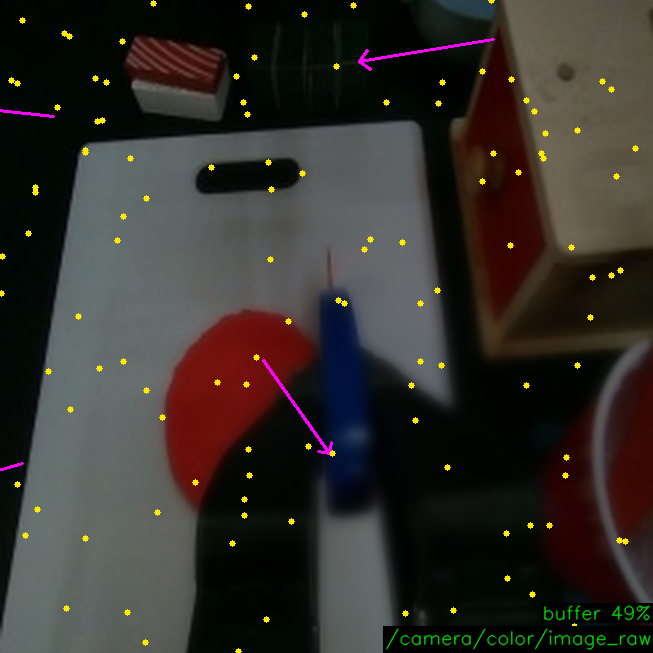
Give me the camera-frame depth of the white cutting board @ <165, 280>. about 11.7 inches
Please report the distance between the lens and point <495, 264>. about 10.5 inches
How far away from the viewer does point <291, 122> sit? about 13.1 inches
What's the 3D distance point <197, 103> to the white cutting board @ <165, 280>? about 4.2 inches
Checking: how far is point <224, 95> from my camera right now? about 13.0 inches
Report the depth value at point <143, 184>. about 12.6 inches
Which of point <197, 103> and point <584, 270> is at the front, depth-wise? point <584, 270>
